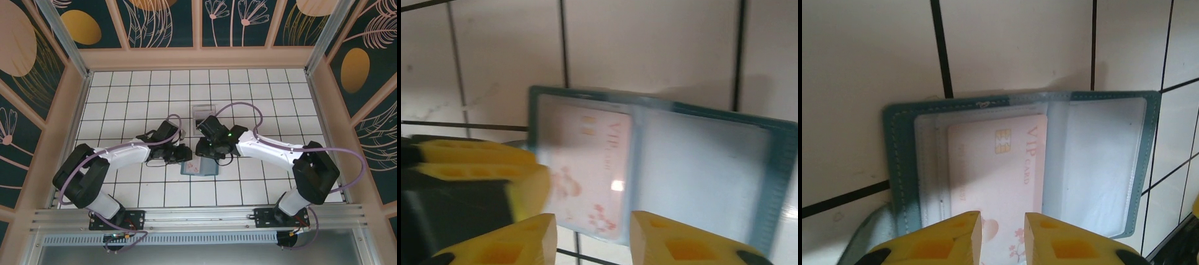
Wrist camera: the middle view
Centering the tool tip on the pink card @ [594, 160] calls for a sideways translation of 0.002m to the right.
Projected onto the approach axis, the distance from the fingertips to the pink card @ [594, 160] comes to 0.073m.
